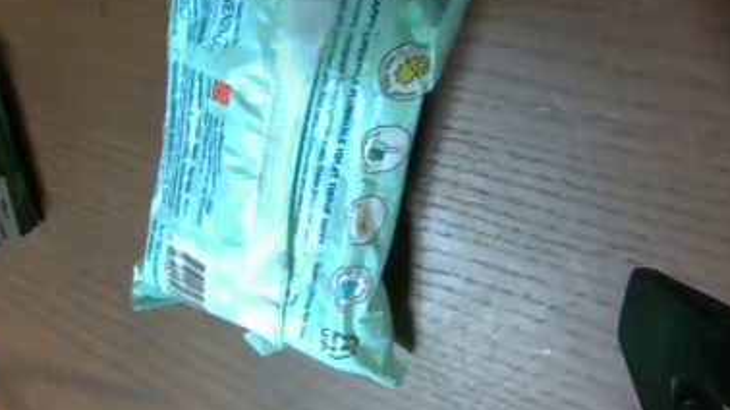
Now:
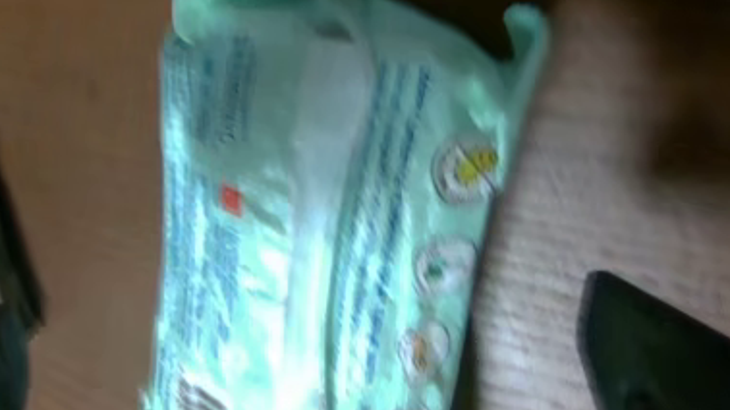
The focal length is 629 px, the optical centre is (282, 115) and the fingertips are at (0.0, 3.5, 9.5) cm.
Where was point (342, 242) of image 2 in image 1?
[307, 127]
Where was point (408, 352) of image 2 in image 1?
[353, 219]
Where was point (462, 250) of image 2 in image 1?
[399, 137]
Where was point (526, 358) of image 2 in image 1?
[448, 242]
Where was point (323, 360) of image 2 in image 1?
[286, 225]
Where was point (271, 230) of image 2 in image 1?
[252, 116]
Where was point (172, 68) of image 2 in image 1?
out of view
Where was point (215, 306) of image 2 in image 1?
[201, 181]
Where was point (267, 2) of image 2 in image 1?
out of view
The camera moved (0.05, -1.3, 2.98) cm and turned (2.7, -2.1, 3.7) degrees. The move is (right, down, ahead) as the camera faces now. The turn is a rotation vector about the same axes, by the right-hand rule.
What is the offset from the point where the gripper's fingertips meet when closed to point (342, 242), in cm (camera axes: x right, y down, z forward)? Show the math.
In image 1: (307, 127)
Lens distortion: small
Corrected for the turn = (307, 127) rotated by (-2.7, 2.1, -3.7) degrees = (332, 154)
Parallax in y = 154 - 242 = -88 px
Pixels from centre = 154 - 115 = 39 px
Depth = (focal length * move down - pixels from centre * move ahead) / parallax = (629 * (-1.3) - 39 * 2.98) / (-88) = (-817.7 - 116.22) / (-88) = -933.92 / (-88) = 10.6 cm
Right of the camera = (x - centre x) * depth / focal length = (342 - 282) * 10.6 / 629 = 1.0 cm
Down from the camera = (y - centre y) * depth / focal length = (242 - 115) * 10.6 / 629 = 2.1 cm
Offset = (right, down, depth) - fingertips = (1.0, 2.1, 10.6) - (0.0, 3.5, 9.5) = (1.0, -1.4, 1.1) cm
Between the fingers? no
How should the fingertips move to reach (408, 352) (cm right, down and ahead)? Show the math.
In image 1: (353, 219)
Lens distortion: small
Corrected for the turn = (353, 219) rotated by (-2.7, 2.1, -3.7) degrees = (385, 245)
Parallax in y = 245 - 352 = -107 px
Pixels from centre = 245 - 115 = 130 px
Depth = (focal length * move down - pixels from centre * move ahead) / parallax = (629 * (-1.3) - 130 * 2.98) / (-107) = (-817.7 - 387.4) / (-107) = -1205.1 / (-107) = 11.3 cm
Right of the camera = (x - centre x) * depth / focal length = (408 - 282) * 11.3 / 629 = 2.3 cm
Down from the camera = (y - centre y) * depth / focal length = (352 - 115) * 11.3 / 629 = 4.3 cm
Offset = (right, down, depth) - fingertips = (2.3, 4.3, 11.3) - (0.0, 3.5, 9.5) = (2.3, 0.8, 1.8) cm
Between the fingers? maybe
